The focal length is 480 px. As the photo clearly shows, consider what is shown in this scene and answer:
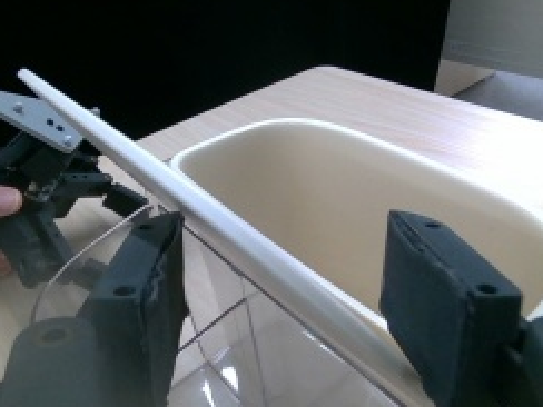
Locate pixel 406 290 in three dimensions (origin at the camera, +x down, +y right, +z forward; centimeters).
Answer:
(1.7, 2.6, 9.4)

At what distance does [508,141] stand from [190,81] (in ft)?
2.350

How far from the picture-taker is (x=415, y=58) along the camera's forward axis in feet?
4.459

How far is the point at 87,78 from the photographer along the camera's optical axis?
91.4 cm

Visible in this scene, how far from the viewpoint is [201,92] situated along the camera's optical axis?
3.482 ft

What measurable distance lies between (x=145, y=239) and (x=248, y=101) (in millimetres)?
561

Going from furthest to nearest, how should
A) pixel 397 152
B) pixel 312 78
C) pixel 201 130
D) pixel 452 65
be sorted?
pixel 452 65, pixel 312 78, pixel 201 130, pixel 397 152

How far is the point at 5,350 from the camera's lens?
318 mm

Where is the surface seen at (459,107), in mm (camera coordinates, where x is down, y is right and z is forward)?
(-106, 209, 555)

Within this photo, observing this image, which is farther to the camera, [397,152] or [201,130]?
[201,130]

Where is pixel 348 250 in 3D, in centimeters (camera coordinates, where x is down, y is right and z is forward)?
(2.4, 3.9, 25.3)

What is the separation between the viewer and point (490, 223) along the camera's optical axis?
178 mm

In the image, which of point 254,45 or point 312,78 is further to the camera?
point 254,45

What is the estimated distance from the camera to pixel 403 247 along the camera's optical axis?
0.095 metres

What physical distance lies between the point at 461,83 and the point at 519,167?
5.183 feet

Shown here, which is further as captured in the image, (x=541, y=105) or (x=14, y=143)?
(x=541, y=105)

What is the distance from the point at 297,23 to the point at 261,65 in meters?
0.124

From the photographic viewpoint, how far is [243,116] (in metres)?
0.597

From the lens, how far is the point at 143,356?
7.3 centimetres

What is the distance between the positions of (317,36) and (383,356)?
3.746 ft

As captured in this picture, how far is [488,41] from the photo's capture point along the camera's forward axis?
175.6cm

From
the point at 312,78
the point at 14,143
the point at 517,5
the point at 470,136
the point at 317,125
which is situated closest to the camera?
the point at 317,125

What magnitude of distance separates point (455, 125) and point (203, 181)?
369mm
